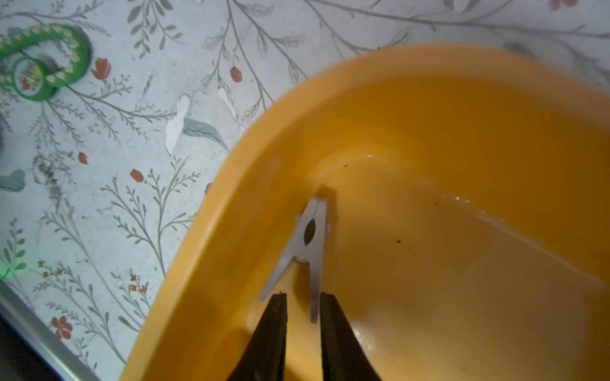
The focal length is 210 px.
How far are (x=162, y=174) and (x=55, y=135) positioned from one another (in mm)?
72

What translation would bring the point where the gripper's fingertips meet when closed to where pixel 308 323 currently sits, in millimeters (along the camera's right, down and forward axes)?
(2, 16, 16)

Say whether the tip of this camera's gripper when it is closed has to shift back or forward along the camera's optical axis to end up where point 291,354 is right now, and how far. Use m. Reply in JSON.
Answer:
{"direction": "forward", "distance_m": 0.018}

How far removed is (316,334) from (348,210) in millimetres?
62

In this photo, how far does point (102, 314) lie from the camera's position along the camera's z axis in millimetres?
130

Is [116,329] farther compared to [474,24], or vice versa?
[116,329]

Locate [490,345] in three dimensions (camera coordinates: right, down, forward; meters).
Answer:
(0.090, 0.071, 0.102)

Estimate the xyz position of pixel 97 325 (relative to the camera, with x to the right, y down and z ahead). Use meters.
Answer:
(-0.126, 0.080, 0.131)

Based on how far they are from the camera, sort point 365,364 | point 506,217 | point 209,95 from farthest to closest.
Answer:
point 209,95 > point 506,217 > point 365,364

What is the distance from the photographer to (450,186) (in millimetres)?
98

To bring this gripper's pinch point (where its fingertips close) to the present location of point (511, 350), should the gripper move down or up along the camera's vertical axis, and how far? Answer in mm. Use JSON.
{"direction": "down", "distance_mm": 22}

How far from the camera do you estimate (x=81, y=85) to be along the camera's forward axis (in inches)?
4.86

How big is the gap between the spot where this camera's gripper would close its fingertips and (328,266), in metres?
0.022

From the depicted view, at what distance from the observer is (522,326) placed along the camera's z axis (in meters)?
0.099

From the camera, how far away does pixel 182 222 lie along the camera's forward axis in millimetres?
121

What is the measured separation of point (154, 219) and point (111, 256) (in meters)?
0.036

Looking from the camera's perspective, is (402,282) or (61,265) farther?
(61,265)

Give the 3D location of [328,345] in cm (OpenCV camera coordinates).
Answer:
(0.9, 4.9, 7.0)

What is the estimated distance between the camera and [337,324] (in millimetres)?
74

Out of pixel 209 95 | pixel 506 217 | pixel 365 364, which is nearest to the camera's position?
pixel 365 364

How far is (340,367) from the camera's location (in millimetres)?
60

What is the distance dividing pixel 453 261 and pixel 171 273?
0.379 ft

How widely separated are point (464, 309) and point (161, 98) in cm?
18.6

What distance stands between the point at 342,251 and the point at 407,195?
0.040m

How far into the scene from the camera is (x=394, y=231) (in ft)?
0.339

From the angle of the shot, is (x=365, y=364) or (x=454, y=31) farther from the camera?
(x=454, y=31)

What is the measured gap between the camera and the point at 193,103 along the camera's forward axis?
117 mm
